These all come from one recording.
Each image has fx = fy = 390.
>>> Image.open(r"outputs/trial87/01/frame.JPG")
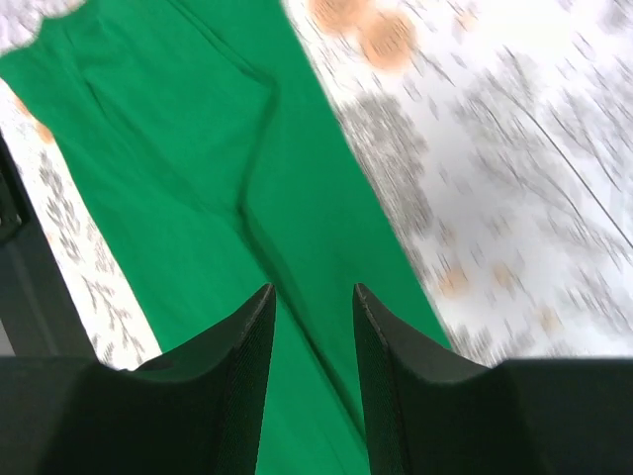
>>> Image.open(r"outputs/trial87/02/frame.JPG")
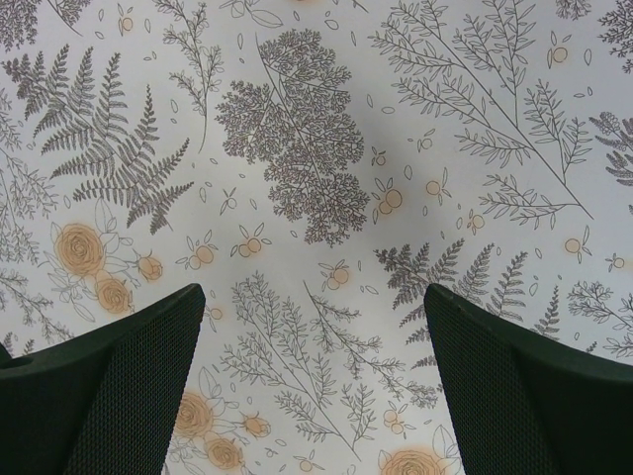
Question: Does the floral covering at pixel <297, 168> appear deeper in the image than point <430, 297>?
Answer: yes

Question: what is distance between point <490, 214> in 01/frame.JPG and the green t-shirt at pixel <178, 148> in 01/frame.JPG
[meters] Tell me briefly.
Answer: Point <490, 214> in 01/frame.JPG and the green t-shirt at pixel <178, 148> in 01/frame.JPG are 0.196 metres apart.

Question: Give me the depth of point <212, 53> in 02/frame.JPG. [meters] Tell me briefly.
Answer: Measured from the camera, point <212, 53> in 02/frame.JPG is 0.240 metres away.

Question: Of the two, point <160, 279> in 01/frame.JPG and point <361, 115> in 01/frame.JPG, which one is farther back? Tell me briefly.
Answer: Depth comparison of point <160, 279> in 01/frame.JPG and point <361, 115> in 01/frame.JPG: the farther is point <160, 279> in 01/frame.JPG.

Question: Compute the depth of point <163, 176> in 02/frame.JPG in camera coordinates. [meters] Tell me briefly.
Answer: Point <163, 176> in 02/frame.JPG lies at roughly 0.261 metres from the camera.

